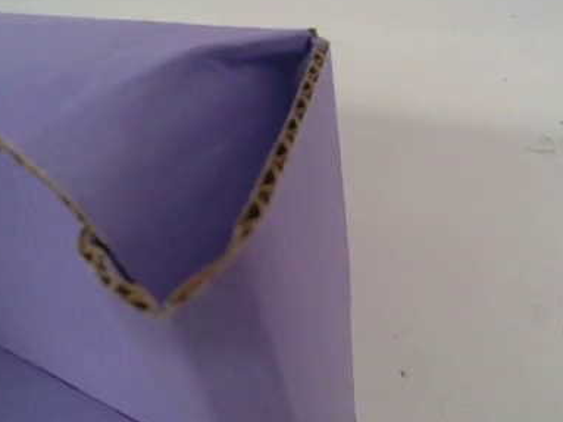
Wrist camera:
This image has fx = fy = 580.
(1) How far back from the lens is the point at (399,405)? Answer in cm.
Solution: 26.8
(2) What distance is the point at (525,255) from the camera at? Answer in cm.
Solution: 30.4
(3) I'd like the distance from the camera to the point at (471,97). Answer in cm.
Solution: 38.1
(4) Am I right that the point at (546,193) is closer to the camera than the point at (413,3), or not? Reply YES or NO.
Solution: YES
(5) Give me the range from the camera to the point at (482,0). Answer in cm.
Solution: 43.8
